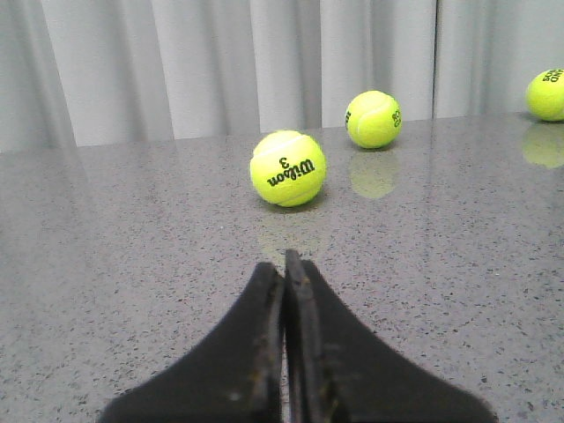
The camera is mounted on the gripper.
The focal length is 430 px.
**How far off is pixel (462, 209) from whoever took this picture in centimeters? No need to be exact. Digits only.**
36

**Length of the straight line joining pixel (182, 322) and pixel (289, 264) in centimeters? No need to be exact. Digits only.**
17

**How far off is pixel (345, 143) from whoever took this picture in centimeters? No need to be exact. Digits only.**
58

